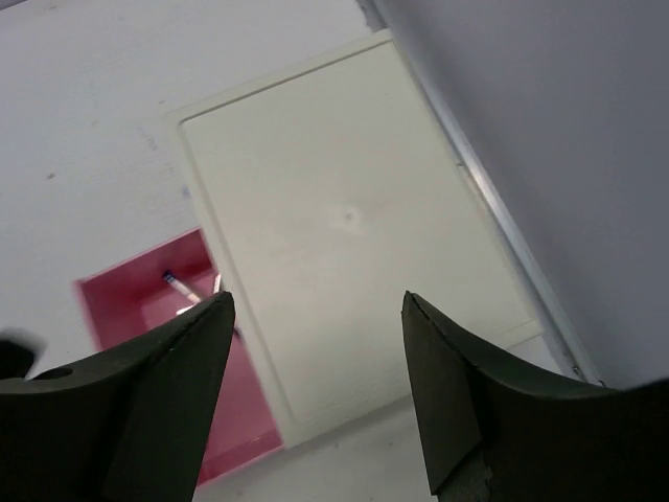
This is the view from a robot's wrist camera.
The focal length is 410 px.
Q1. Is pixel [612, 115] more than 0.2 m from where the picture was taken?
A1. yes

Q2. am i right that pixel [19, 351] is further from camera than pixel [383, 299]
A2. no

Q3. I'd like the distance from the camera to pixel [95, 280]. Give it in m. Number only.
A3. 0.264

